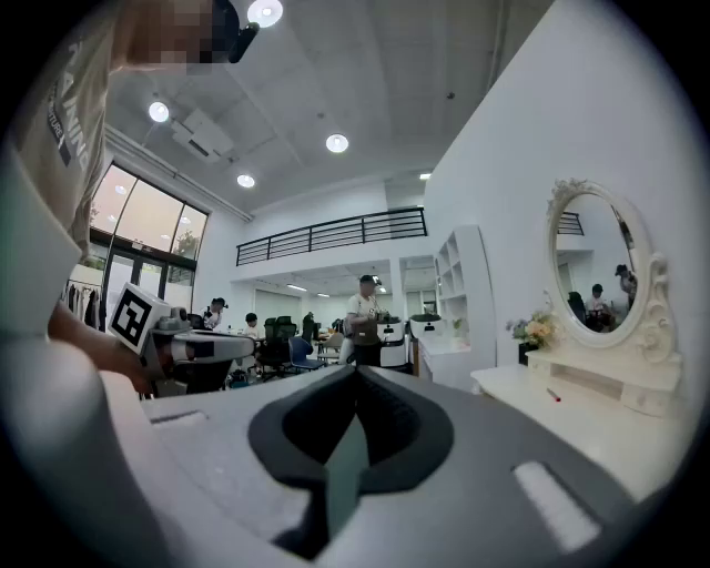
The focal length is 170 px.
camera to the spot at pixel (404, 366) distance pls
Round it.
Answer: 303 cm
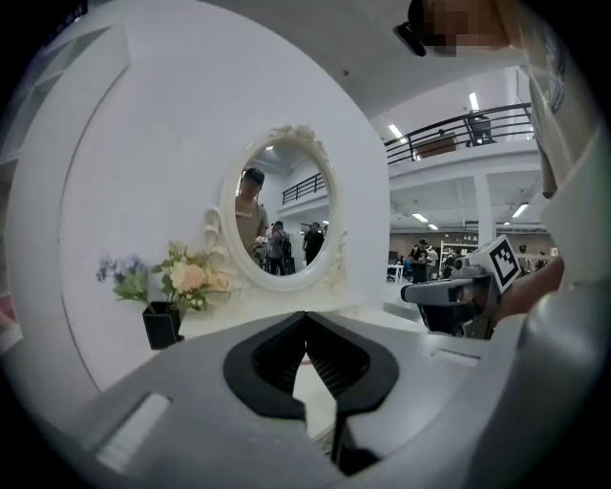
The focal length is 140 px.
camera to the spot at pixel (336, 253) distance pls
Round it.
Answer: 77 cm
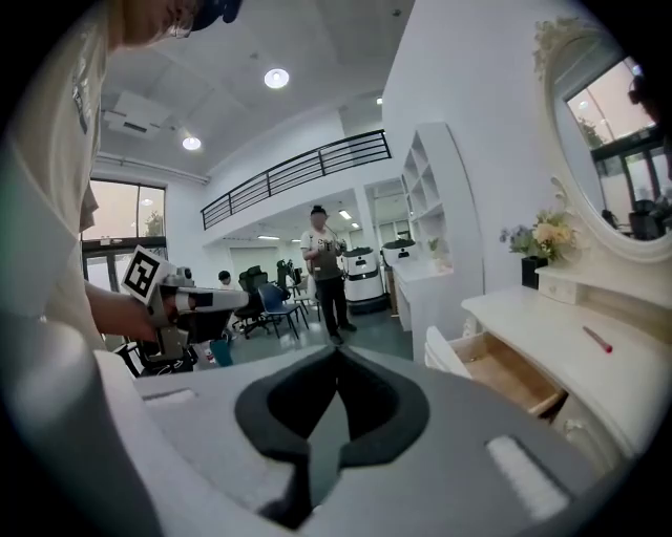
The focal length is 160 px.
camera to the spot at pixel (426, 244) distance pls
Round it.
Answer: 178 cm
